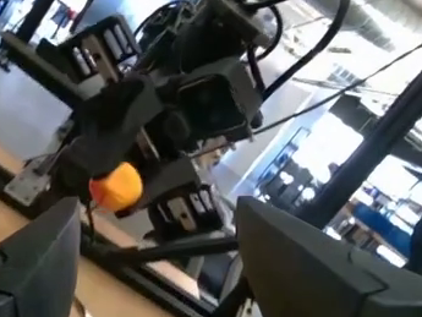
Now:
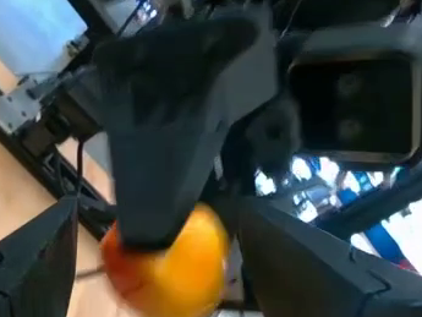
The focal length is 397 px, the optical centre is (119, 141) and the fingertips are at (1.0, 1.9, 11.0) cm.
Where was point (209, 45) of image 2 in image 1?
[126, 94]
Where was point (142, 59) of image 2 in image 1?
[99, 107]
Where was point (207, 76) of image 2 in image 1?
[125, 109]
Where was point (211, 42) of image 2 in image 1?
[126, 93]
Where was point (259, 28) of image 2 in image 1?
[144, 82]
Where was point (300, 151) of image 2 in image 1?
[192, 134]
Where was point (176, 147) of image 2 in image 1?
[111, 141]
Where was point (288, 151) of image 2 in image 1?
[184, 136]
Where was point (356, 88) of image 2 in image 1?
[208, 97]
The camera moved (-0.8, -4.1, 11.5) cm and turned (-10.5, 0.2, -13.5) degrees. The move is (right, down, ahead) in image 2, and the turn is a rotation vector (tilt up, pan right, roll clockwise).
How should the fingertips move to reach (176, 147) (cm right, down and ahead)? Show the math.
Match in image 1: (111, 141)
Lens distortion: small
With the camera's turn undone = (111, 141) rotated by (10.5, -0.2, 13.5) degrees = (118, 66)
Shift in y = 66 - 147 = -81 px
Pixels from centre = 66 - 141 = -75 px
Depth = (focal length × move down - pixels from centre × move ahead) / shift = (397 × (-4.1) - (-75) × 11.5) / (-81) = (-1627.7 - (-862.5)) / (-81) = -765.2 / (-81) = 9.4 cm
Right of the camera = (x - centre x) × depth / focal length = (176 - 119) × 9.4 / 397 = 1.3 cm
Down from the camera = (y - centre y) × depth / focal length = (147 - 141) × 9.4 / 397 = 0.1 cm
From the fingertips = (right, down, depth) - fingertips = (1.3, 0.1, 9.4) - (1.0, 1.9, 11.0) = (0.3, -1.8, -1.6) cm
Between the fingers? no
